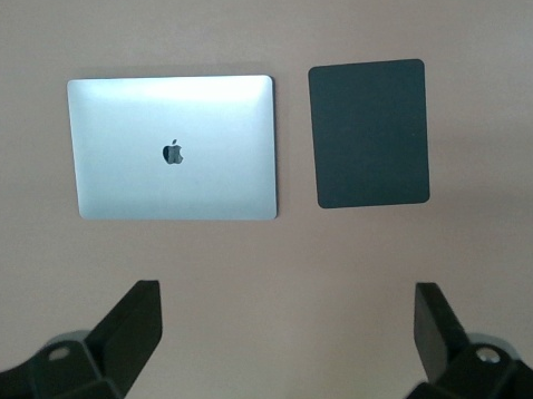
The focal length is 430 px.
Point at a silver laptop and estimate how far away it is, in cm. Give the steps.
Position in the image: (168, 147)
Edge pixels: (74, 151), (274, 146)
Size in pixels = √((274 − 74)² + (151 − 146)²) = 200 px
Actual size ≈ 30.6 cm
Depth = focal length × actual size / size in pixels = 430 × 30.6 / 200 = 65.8 cm
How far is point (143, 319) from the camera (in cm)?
13.5
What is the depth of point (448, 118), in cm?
61.9
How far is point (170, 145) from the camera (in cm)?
63.7
